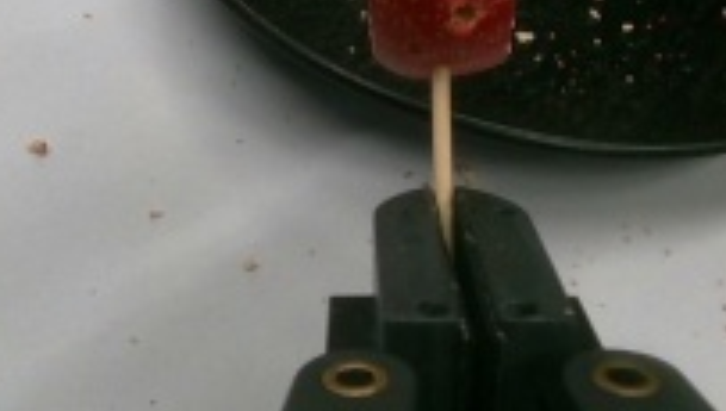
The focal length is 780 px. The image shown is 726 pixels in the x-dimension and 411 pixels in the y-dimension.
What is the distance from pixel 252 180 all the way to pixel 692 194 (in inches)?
4.22

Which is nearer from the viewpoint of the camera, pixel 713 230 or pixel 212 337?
pixel 212 337

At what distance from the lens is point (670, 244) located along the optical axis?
7.03 inches

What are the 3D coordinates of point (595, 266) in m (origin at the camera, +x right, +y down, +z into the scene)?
(0.052, 0.014, 0.172)

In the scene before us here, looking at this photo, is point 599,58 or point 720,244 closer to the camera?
point 720,244

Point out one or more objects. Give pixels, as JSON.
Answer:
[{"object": "thin wooden skewer", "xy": [438, 134]}]

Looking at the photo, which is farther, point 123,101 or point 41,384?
point 123,101

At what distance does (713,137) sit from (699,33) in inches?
2.23

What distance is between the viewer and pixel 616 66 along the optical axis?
200mm

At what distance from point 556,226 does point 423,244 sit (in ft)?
0.301

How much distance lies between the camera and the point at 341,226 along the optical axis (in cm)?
17.0

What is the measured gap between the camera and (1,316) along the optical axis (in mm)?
145

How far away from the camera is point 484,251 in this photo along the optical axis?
9.0cm

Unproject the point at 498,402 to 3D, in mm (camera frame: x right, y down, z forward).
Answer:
(14, 20, 77)

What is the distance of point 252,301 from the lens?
15.5cm

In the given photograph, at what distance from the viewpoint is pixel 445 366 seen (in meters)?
0.079

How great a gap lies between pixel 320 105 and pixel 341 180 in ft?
0.081

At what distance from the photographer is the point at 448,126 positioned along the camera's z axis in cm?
10.6
